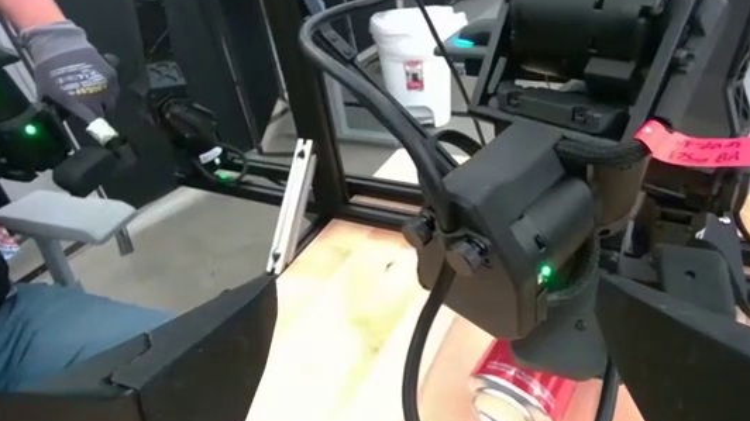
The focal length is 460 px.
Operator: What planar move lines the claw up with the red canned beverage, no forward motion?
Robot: 6.4 cm right / 14.4 cm down
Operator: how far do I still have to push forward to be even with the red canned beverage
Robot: 12.4 cm
